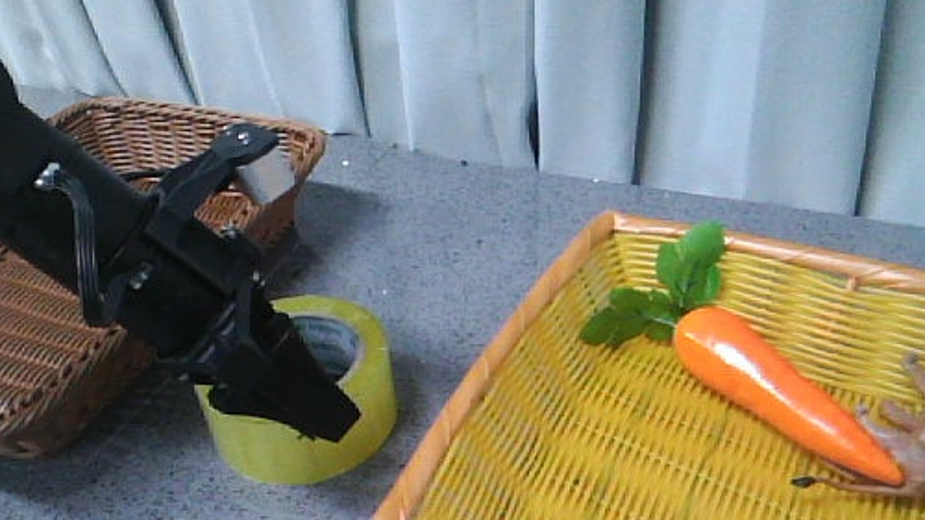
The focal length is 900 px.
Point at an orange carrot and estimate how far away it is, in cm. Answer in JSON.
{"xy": [720, 346], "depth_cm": 50.2}
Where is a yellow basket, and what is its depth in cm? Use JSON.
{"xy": [592, 458], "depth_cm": 49.2}
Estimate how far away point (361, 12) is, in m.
0.736
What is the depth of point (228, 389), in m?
0.420
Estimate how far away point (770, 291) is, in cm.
53.5
